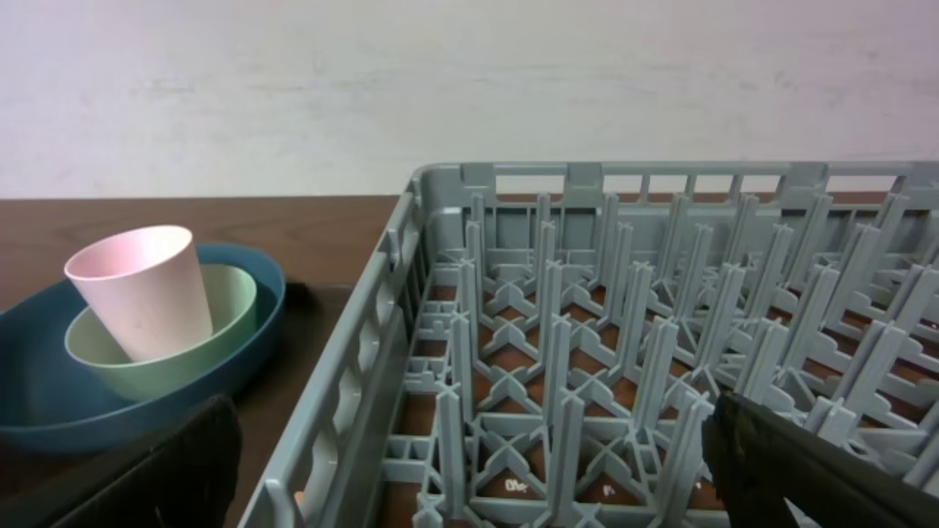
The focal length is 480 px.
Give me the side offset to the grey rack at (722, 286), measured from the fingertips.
About 6.1 inches right.

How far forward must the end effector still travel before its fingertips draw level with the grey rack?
Something like 7.2 inches.

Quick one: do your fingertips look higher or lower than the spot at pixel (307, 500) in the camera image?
The fingertips are higher in the camera image.

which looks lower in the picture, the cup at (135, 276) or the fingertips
In the picture, the fingertips appear lower than the cup at (135, 276).

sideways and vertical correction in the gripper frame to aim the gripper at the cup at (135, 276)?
Move 8.1 inches left and 2.3 inches down.

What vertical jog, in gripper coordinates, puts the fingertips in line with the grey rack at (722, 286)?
It's 2.4 inches down in the gripper's frame.

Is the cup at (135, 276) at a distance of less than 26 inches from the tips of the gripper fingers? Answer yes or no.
yes

